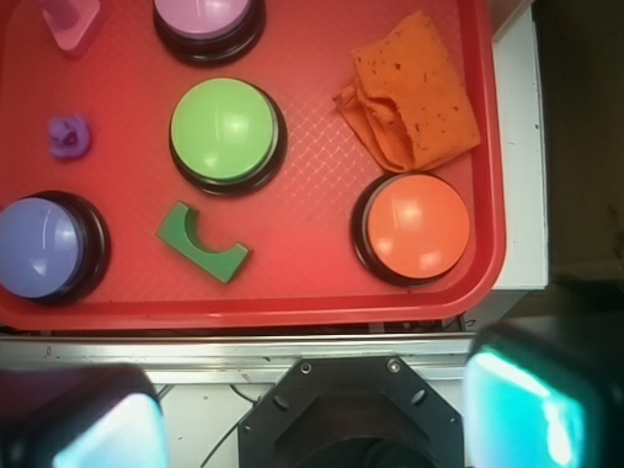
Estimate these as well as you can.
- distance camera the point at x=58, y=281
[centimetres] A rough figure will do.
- About 27 cm
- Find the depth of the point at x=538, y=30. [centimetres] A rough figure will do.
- About 32 cm
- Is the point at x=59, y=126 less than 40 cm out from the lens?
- Yes
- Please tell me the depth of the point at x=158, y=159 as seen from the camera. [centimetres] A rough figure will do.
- About 30 cm
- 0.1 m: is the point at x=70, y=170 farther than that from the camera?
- Yes
